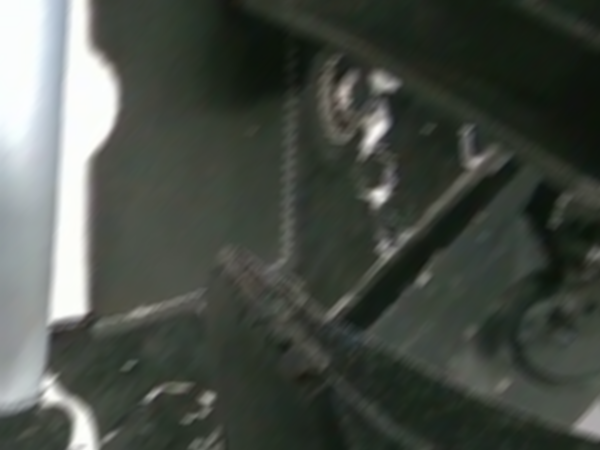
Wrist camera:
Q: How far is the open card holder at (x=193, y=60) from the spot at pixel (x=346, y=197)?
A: about 7.3cm
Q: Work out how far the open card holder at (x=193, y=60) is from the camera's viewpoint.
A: about 19.0cm
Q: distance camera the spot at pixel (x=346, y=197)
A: about 25.0cm
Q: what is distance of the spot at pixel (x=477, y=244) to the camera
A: about 30.3cm
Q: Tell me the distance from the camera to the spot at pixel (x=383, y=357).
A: about 10.5cm
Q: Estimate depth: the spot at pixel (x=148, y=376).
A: about 22.0cm
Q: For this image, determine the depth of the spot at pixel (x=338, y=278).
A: about 26.0cm
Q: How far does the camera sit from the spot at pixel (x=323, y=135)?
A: about 23.5cm
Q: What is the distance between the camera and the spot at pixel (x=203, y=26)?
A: about 19.0cm
